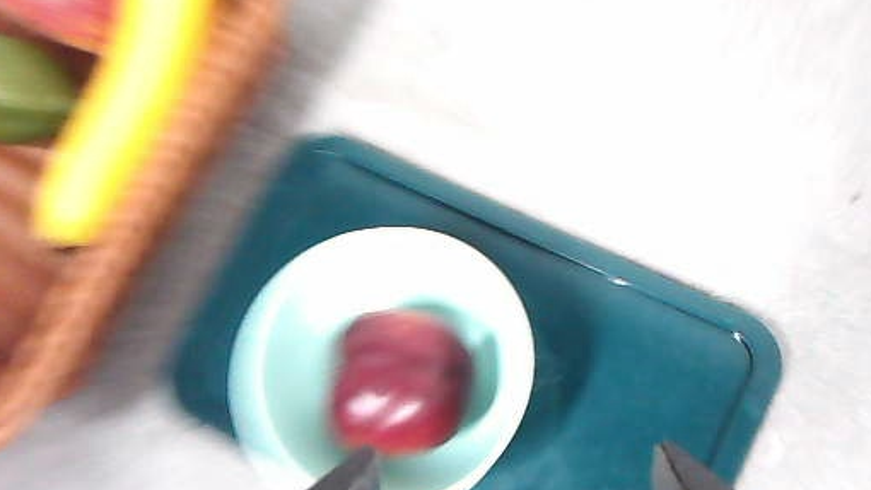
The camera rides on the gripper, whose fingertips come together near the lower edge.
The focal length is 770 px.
fingertips to the dark green tray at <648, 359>	241 mm.
measured fingertip distance to the teal bowl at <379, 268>	231 mm.
range to the apple at <405, 366>	315 mm.
the apple at <405, 366> horizontal side vs hand	Left.
